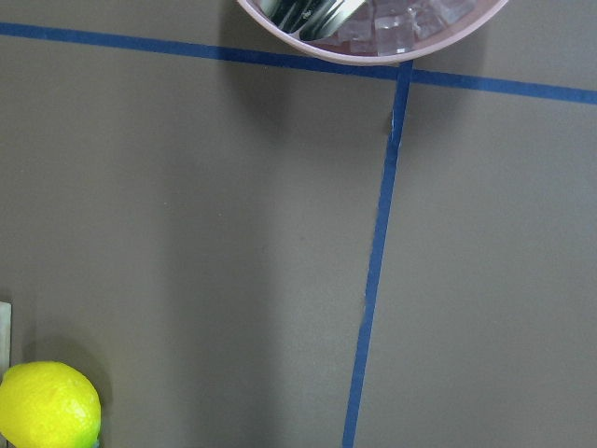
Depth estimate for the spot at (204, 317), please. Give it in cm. About 37cm.
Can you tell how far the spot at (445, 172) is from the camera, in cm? I'd estimate 34cm.
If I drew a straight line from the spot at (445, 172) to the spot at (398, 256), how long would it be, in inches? Somewhere around 3in.
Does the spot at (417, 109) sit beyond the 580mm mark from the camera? no
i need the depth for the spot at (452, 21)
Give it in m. Approximately 0.28m.
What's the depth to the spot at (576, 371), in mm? The camera is 356mm from the spot at (576, 371).
